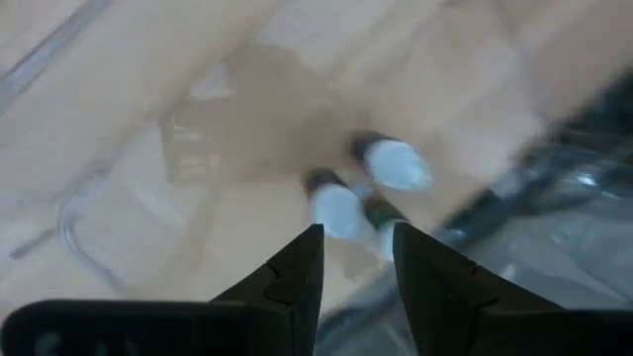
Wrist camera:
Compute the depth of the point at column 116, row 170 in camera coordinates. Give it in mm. Somewhere near 140 millimeters.
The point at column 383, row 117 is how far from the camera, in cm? The depth is 15.4 centimeters.
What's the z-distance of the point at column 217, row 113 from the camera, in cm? Estimated at 14.0 centimeters.
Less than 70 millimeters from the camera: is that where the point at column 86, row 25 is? nope
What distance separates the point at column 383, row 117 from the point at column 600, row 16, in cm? Best guess: 12.1 centimeters.
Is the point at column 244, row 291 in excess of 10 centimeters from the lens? nope
